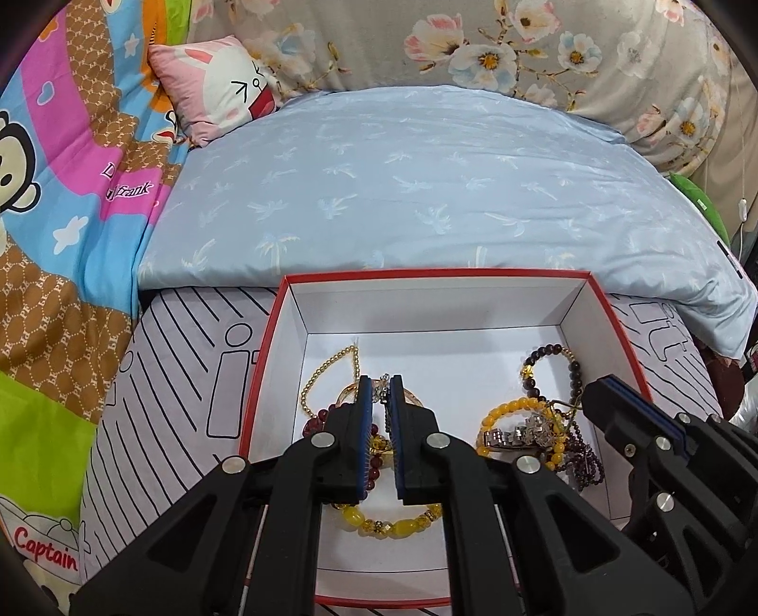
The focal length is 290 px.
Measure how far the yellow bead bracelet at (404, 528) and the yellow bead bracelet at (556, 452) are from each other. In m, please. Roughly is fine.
Roughly 0.11 m in a straight line.
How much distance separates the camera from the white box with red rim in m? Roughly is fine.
Somewhere near 0.22 m.
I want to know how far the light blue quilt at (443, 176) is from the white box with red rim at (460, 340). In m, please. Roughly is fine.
Approximately 0.22 m.
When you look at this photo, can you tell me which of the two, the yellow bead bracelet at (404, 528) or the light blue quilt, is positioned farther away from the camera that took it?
The light blue quilt is farther.
